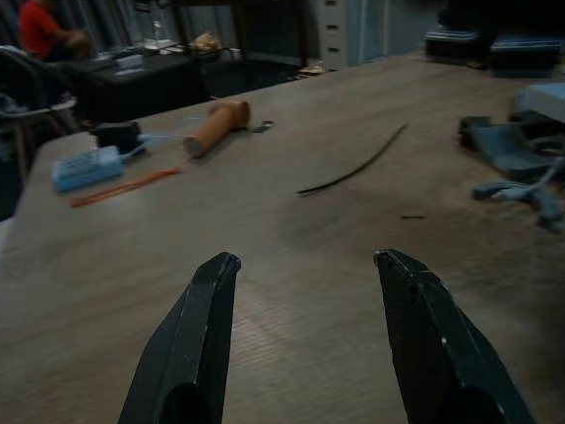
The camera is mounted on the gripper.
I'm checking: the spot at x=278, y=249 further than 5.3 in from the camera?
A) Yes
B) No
A)
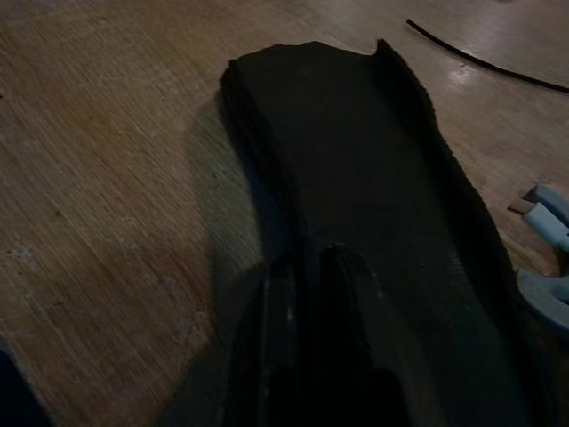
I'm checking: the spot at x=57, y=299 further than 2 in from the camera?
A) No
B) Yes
B)
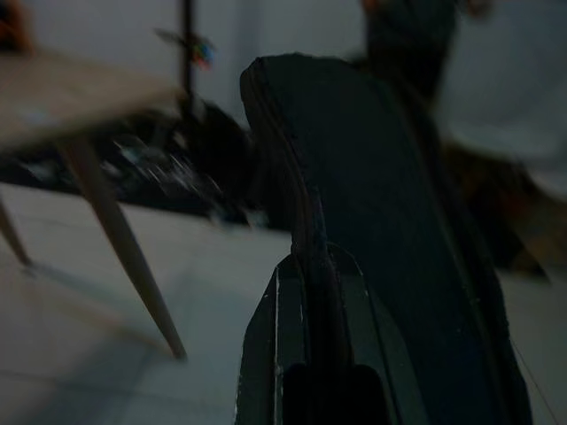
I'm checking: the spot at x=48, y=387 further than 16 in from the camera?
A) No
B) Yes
B)
